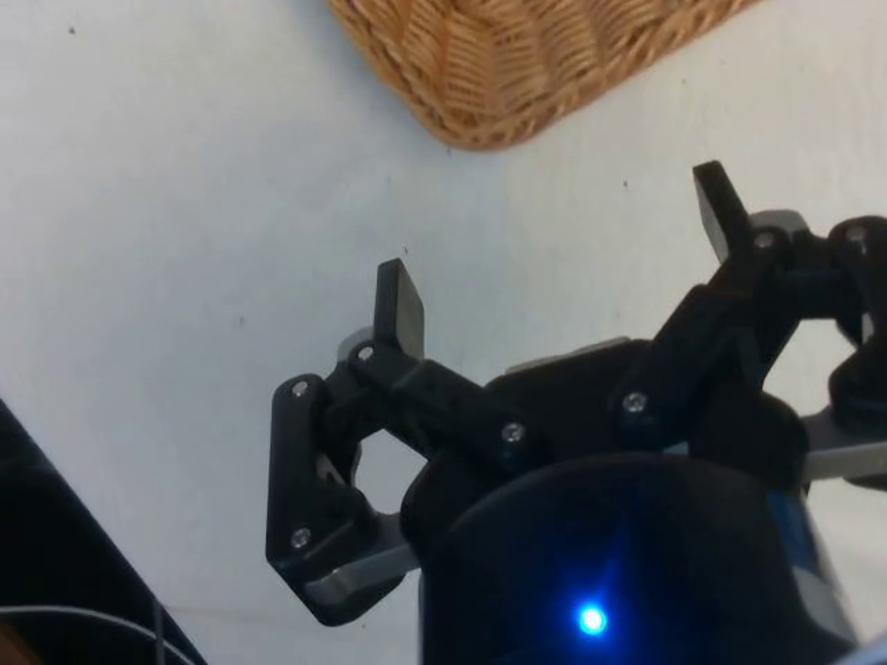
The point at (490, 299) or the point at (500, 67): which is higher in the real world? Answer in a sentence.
The point at (500, 67) is higher.

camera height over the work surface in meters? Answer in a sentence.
It's 0.411 meters up.

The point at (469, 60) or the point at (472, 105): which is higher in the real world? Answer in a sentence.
It's the point at (472, 105).

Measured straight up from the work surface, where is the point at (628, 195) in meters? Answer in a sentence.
It's 0.000 meters up.

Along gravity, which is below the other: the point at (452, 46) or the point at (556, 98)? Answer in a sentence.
It's the point at (452, 46).

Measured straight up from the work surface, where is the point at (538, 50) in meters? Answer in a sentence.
It's 0.035 meters up.

